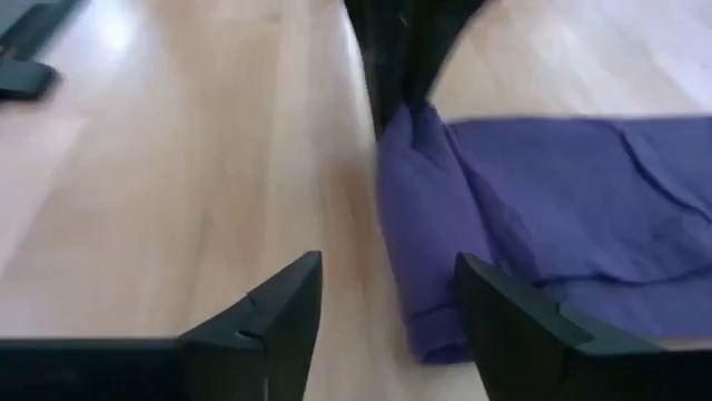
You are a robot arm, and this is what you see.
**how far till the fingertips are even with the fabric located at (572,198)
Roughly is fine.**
Around 3 in forward.

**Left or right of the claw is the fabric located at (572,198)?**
Right for the fabric located at (572,198).

